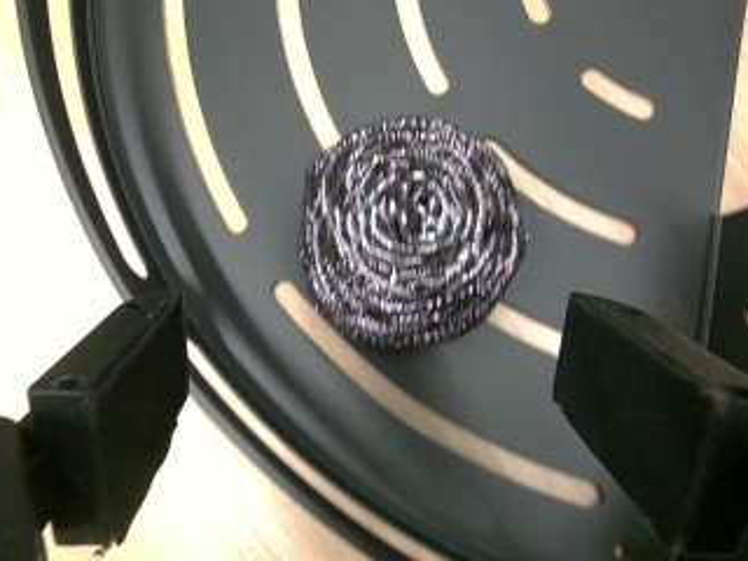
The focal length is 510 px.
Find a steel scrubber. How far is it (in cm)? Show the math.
Pixel: (412, 232)
Edges: (383, 123), (437, 341)
Apparent span = sqrt((437 - 383)**2 + (341 - 123)**2) = 225 px
Real span ~ 5.8 cm
Depth = focal length * real span / apparent span = 510 * 5.8 / 225 = 13.1 cm
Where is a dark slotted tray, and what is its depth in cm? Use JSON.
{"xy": [646, 68], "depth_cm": 16.5}
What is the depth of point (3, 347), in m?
0.173
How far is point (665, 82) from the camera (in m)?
0.164
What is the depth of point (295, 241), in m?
0.168
